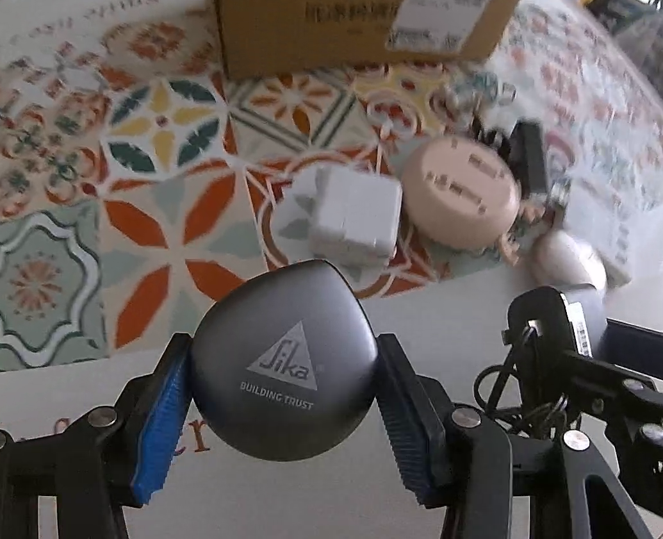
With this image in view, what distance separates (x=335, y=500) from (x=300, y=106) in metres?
0.232

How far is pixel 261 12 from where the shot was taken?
7.69 inches

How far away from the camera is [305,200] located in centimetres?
21.7

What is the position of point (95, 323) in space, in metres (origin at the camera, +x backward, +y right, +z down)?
(-0.175, -0.120, 0.030)

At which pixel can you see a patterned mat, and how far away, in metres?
(44, 191), 0.196 metres

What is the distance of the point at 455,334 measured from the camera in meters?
0.202

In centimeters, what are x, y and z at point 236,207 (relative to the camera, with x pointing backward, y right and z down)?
(-21.0, -5.2, -3.4)

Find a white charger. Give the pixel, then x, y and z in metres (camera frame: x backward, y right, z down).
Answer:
(351, 217), at (-0.186, 0.010, -0.024)

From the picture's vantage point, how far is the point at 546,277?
0.662 ft

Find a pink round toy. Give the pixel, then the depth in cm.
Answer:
(460, 198), 19.1 cm

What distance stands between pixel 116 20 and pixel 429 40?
0.272 meters

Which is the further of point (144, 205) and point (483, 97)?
point (483, 97)

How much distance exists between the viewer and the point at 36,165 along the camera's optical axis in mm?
201

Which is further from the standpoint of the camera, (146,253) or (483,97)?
(483,97)

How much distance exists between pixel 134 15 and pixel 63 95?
109mm

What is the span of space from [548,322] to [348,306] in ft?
0.255

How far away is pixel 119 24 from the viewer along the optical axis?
260 mm

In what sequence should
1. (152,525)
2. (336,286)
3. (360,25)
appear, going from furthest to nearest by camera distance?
(360,25), (152,525), (336,286)

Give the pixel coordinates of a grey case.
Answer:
(284, 372)

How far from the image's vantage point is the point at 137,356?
0.174 meters

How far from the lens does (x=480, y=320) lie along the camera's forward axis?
20.7cm
